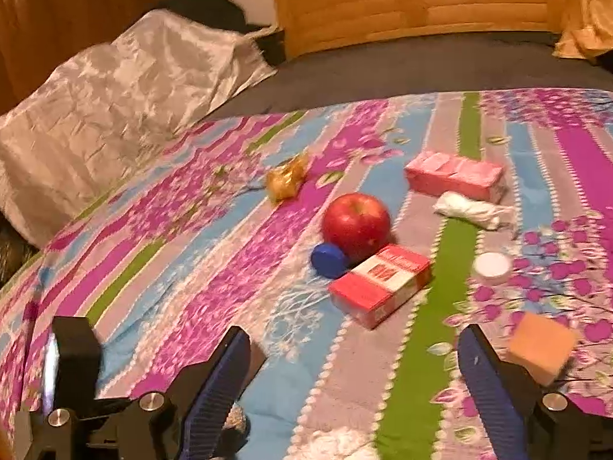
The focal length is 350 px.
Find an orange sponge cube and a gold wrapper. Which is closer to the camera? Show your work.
Orange sponge cube: pixel (541, 346), depth ~ 21.6 cm
Gold wrapper: pixel (286, 180), depth ~ 53.3 cm
Compare the depths: 21.6 < 53.3
Answer: orange sponge cube
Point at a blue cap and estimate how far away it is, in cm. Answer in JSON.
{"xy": [329, 260], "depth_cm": 36.2}
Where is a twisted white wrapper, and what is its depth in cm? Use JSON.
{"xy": [472, 209], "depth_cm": 39.4}
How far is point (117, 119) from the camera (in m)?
1.132
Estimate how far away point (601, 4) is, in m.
0.819
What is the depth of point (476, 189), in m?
0.407
